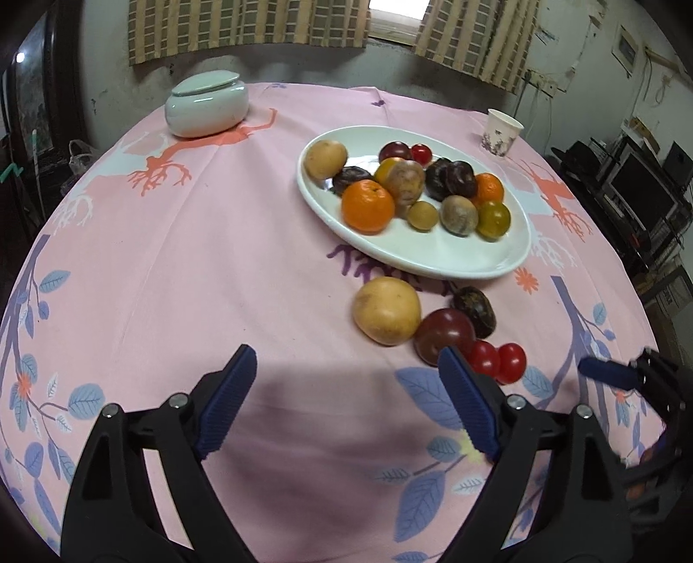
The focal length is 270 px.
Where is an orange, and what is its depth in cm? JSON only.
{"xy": [367, 202], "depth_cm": 20.3}
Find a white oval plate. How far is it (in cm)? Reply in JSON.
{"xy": [436, 253], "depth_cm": 22.6}
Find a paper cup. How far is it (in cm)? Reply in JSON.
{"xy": [501, 131], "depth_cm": 36.0}
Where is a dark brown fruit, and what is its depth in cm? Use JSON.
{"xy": [467, 299], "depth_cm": 17.7}
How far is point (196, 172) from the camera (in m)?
0.254
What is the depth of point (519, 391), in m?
0.164
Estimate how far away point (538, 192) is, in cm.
35.5
